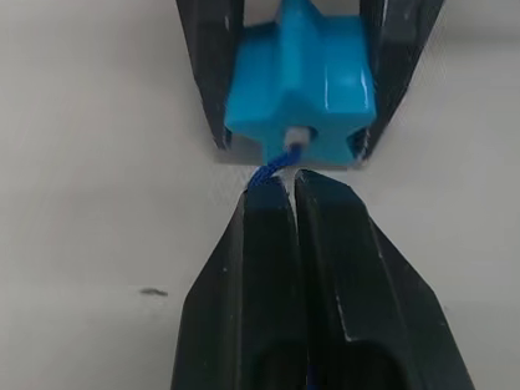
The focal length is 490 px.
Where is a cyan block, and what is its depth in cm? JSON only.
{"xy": [300, 90], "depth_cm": 9.9}
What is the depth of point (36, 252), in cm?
11.3
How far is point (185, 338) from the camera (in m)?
0.062
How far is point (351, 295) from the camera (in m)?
0.062
